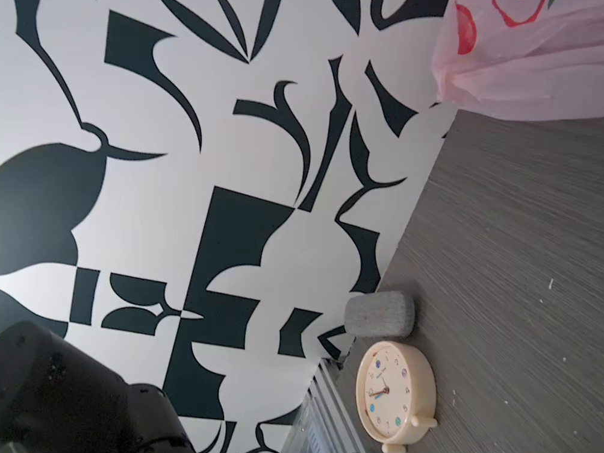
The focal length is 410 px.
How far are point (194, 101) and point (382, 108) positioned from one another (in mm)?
275

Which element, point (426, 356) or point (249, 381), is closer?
point (426, 356)

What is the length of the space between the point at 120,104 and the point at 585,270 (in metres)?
0.541

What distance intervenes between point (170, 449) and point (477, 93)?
494mm

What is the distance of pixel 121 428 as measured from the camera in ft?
0.650

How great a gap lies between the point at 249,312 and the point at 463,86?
1.455ft

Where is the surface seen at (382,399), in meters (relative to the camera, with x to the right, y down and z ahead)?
(0.107, 0.220, 0.539)

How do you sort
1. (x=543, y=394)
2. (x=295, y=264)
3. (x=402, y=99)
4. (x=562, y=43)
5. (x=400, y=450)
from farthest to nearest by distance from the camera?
(x=295, y=264)
(x=402, y=99)
(x=400, y=450)
(x=562, y=43)
(x=543, y=394)

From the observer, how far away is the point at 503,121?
0.507 metres

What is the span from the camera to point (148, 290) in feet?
2.028

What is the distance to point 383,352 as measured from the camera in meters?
0.557

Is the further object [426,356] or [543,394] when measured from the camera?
[426,356]

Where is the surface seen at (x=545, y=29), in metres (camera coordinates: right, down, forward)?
(0.240, -0.179, 0.441)

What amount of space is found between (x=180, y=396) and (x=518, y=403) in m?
0.547

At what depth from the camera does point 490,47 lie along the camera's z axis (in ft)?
1.659

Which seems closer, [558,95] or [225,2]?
[558,95]

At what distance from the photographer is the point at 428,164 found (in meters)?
0.686

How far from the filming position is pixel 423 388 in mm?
492

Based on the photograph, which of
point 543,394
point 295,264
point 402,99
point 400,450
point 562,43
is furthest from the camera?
point 295,264

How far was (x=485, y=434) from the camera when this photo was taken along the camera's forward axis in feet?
1.388

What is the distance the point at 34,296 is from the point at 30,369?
500mm

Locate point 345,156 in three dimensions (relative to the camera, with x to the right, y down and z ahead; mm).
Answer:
(63, -97, 642)

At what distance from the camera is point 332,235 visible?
2.240 feet
